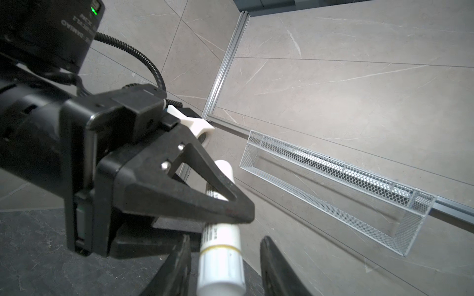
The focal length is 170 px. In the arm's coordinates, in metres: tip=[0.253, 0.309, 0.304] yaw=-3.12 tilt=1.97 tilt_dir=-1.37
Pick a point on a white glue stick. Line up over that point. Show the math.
White glue stick: at (221, 280)
Where the gripper would land: (224, 243)
Gap right in the picture: about 0.002 m
Gap up in the picture: about -0.015 m
Picture right, in the arm's axes = (cos(yaw), sin(yaw)) = (cos(-3.12), sin(-3.12)) = (-1.000, -0.022)
Picture up, in the arm's axes = (-sin(yaw), cos(yaw)) = (0.022, -1.000)
Move = gap right * picture right + gap up * picture up = 0.002 * (-1.000, -0.022) + (-0.015) * (0.022, -1.000) = (-0.002, 0.015) m
Goal = tip + move = (0.253, 0.309) + (-0.002, 0.015) = (0.251, 0.324) m
Length of the move = sqrt((-0.002)^2 + 0.015^2) = 0.015 m
Lined up to begin with (within 0.02 m)? 0.015 < 0.02, so yes
